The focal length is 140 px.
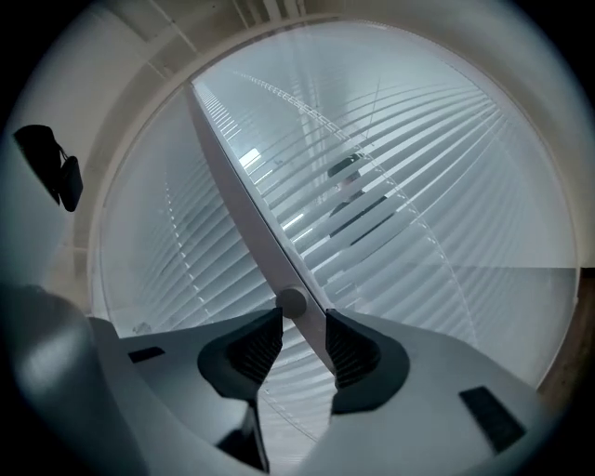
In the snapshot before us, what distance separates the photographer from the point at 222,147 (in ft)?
0.51

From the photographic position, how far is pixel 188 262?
185 millimetres

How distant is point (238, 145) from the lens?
17.7 cm

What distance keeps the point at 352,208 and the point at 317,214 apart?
34 mm

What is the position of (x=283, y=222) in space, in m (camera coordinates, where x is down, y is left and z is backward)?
(-0.016, 0.016, -0.145)

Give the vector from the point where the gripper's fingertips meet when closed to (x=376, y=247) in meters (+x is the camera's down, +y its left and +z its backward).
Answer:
(-0.044, -0.081, -0.015)

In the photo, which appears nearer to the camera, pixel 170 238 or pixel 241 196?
pixel 241 196

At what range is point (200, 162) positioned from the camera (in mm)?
191

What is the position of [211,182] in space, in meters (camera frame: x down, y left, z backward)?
(-0.081, 0.128, -0.179)

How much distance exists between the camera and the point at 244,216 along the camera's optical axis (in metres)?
0.14

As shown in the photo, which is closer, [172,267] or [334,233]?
[334,233]

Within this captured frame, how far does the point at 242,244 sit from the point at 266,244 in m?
0.05

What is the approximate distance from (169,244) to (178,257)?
1.65 inches

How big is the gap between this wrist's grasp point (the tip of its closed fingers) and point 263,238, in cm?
6.3

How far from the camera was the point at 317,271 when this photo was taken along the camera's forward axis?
0.412 ft

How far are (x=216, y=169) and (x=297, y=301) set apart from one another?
7.04 inches

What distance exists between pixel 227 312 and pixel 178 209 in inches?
7.73

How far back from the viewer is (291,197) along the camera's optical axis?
0.491 feet

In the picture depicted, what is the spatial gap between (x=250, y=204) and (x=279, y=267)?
0.229 ft

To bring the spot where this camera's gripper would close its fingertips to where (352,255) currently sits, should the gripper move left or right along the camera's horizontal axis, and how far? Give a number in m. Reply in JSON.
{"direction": "right", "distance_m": 0.056}

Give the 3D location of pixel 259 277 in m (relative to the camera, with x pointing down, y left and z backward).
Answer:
(0.044, 0.043, -0.150)

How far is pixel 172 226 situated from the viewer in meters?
0.20

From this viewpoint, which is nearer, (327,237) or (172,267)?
(327,237)

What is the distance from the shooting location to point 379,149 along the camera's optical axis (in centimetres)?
13.4
